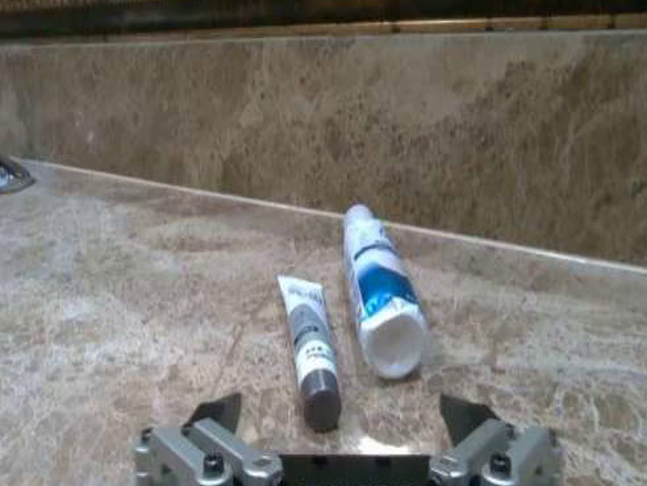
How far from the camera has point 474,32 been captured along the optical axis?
0.320 m

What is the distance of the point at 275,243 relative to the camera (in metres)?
0.387

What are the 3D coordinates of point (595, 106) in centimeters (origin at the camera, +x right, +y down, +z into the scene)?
(18.5, -7.0, 29.6)

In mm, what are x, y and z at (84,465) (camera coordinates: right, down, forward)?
(-124, 87, 217)

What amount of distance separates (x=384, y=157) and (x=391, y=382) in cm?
17.4

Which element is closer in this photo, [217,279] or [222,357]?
[222,357]

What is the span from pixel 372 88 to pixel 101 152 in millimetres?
376

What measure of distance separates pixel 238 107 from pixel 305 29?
9.6 centimetres

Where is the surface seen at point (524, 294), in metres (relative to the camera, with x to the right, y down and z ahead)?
(0.141, 0.027, 0.301)

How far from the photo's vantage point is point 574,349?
256 millimetres

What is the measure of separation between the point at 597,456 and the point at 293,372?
0.161 m

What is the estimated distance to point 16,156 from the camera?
0.645m

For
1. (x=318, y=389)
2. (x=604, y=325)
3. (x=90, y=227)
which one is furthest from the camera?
(x=90, y=227)

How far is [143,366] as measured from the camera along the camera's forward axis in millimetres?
272

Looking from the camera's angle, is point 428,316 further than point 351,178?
No

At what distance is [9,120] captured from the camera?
627mm

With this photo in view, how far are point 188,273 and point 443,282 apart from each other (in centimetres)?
20.6

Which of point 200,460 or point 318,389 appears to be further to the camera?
point 318,389

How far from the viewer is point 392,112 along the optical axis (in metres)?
0.363

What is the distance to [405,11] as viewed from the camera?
337 mm

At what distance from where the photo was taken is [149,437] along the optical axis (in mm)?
144

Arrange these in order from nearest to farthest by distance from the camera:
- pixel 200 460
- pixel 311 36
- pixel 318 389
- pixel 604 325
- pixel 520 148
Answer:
pixel 200 460 → pixel 318 389 → pixel 604 325 → pixel 520 148 → pixel 311 36

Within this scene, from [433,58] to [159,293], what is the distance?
0.832ft
